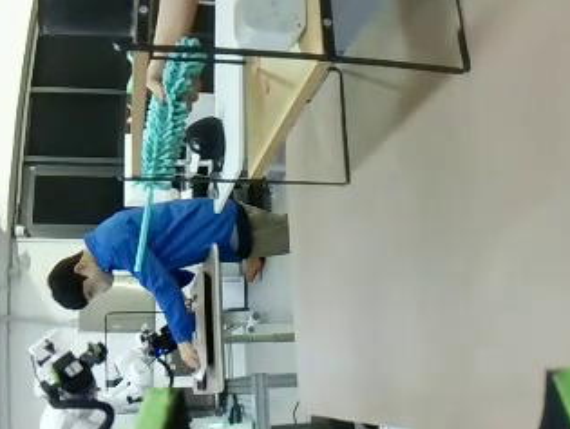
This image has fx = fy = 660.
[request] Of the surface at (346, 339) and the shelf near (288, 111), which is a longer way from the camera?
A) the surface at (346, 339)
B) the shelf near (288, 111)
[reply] A
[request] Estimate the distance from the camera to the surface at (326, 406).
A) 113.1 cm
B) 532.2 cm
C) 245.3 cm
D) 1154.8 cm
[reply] A
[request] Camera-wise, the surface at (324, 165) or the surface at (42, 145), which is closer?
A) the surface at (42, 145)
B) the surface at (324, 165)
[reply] B
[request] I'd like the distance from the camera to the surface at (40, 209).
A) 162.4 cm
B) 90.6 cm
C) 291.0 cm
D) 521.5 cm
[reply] D
